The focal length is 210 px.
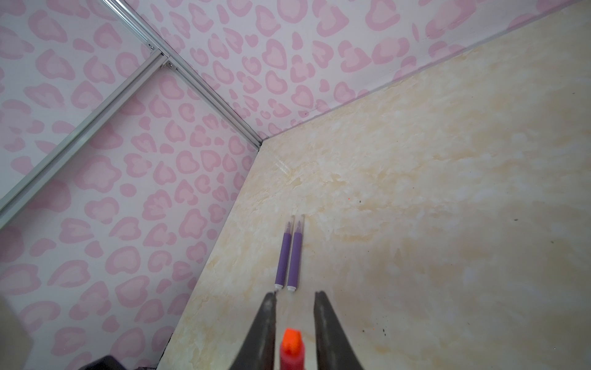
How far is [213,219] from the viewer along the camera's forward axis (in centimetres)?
71.2

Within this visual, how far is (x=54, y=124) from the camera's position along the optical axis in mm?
472

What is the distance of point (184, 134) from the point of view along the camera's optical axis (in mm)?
671

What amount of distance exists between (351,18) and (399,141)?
0.270 meters

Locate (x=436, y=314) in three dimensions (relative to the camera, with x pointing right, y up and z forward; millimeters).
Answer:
(152, -128, 220)

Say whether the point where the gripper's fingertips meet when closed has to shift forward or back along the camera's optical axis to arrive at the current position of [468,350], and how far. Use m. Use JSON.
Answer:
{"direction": "forward", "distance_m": 0.098}

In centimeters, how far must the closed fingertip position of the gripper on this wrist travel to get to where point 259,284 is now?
34.9

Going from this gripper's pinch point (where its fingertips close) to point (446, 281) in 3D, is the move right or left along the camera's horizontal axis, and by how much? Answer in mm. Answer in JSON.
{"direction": "right", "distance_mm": 170}

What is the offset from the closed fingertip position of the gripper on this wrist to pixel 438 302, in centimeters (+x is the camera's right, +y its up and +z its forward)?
(15.8, -6.7, 12.9)

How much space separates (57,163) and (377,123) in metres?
0.695

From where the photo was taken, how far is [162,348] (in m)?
0.572

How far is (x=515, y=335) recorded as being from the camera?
7.07 inches

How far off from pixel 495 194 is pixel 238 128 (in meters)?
0.744

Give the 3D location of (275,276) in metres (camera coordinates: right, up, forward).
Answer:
(-0.036, -0.162, 0.395)

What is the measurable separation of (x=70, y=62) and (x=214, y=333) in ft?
2.231

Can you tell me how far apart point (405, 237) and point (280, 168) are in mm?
389

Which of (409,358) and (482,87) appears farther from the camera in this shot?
(482,87)

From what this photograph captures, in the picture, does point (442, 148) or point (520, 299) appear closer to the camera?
point (520, 299)

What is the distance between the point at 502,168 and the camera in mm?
250

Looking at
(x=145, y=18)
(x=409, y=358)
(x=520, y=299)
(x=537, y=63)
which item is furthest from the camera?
(x=145, y=18)

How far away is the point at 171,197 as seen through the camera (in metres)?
0.628

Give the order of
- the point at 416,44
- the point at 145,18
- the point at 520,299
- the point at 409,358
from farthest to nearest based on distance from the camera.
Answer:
the point at 145,18
the point at 416,44
the point at 409,358
the point at 520,299

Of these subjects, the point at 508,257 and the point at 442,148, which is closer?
the point at 508,257

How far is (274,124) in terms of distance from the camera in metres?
0.756

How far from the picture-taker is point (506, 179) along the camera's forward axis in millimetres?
241

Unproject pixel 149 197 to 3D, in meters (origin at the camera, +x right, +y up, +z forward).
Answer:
(-0.413, -0.030, 0.589)

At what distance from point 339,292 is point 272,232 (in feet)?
0.690
